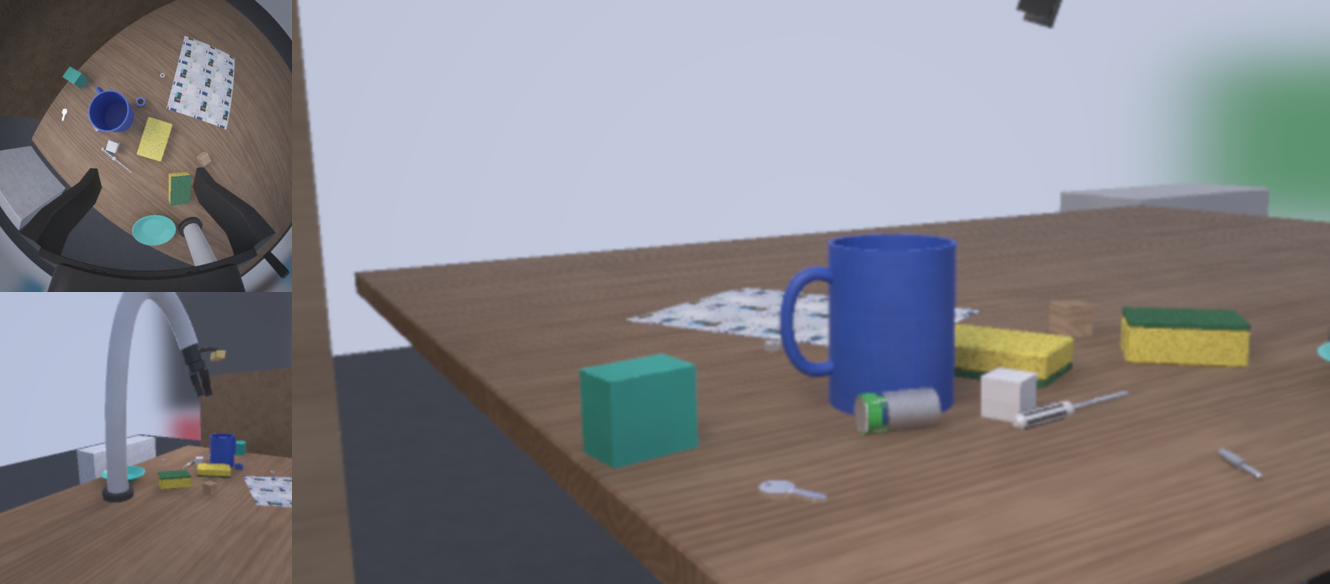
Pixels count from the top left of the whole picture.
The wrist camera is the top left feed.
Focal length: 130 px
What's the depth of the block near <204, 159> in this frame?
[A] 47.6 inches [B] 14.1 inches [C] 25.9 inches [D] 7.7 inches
B
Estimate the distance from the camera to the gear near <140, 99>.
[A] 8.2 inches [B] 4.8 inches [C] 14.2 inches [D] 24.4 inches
C
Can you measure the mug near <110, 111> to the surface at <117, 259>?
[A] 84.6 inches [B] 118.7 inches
A
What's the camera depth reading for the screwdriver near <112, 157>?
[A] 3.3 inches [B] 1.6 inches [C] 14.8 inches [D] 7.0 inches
C
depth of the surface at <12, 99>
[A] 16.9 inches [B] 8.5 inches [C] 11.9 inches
C
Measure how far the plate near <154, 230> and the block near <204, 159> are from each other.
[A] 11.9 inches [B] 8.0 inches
A
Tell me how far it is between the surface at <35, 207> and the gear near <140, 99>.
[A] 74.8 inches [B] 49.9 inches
B
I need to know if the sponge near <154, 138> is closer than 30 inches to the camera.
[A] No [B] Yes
B
